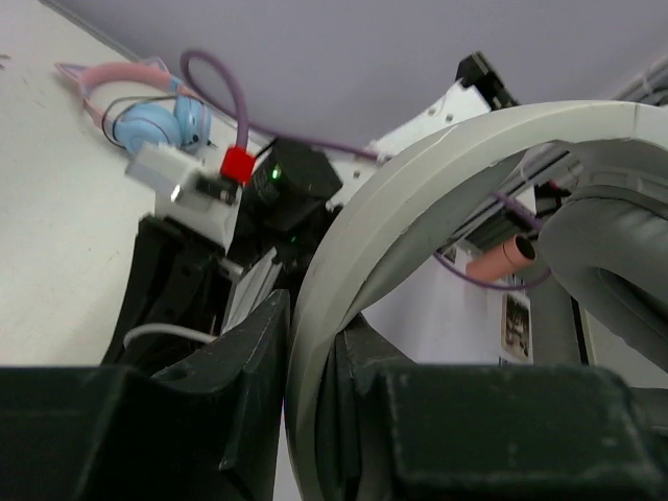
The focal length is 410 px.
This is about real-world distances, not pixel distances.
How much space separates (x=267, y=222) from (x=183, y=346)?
11.5cm

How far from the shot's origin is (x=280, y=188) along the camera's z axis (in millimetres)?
308

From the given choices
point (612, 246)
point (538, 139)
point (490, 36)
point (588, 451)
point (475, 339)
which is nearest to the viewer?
point (588, 451)

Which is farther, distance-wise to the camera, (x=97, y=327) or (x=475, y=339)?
(x=475, y=339)

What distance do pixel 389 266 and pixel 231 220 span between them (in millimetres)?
185

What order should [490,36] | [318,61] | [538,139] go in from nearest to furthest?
[538,139] → [490,36] → [318,61]

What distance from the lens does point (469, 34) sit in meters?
0.624

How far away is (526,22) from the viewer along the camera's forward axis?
595mm

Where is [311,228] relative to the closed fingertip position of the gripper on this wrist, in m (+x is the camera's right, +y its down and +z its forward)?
(-0.008, -0.041, 0.233)

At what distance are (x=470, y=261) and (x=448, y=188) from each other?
94.3 cm

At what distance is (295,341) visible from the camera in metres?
0.107

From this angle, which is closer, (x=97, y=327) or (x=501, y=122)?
(x=501, y=122)

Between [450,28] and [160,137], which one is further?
[450,28]

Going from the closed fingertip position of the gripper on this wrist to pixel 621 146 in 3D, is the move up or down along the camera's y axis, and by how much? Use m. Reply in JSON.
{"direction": "up", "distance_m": 0.046}

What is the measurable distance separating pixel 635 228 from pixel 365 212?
0.309ft

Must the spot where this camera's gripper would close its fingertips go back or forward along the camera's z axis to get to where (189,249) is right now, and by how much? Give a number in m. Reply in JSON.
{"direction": "forward", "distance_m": 0.121}

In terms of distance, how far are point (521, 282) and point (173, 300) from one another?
3.225ft

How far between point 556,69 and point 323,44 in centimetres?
37.4

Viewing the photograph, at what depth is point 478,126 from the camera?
0.095 m

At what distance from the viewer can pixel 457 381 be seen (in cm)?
3.3

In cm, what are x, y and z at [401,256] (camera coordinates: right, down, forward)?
(1.9, 0.0, 10.6)

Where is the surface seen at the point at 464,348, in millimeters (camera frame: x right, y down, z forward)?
(275, 185, 809)

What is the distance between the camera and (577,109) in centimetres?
9.3

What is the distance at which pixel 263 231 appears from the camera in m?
0.344

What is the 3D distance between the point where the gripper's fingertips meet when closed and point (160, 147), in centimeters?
15.2

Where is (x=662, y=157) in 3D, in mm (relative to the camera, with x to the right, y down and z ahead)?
(90, -26, 108)

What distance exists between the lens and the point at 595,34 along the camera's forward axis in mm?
588
